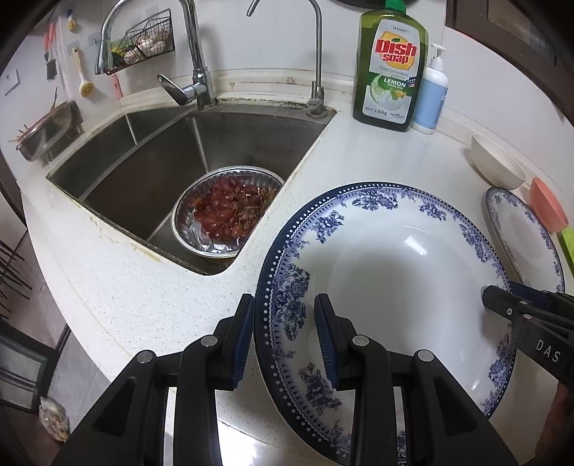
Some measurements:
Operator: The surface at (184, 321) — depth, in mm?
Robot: 135mm
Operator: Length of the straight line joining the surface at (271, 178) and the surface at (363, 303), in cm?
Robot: 36.7cm
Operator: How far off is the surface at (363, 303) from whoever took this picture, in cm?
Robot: 12.7cm
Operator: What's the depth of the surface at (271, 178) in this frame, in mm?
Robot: 442mm
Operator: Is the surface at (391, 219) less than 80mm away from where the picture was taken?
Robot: no
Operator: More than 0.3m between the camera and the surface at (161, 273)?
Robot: no
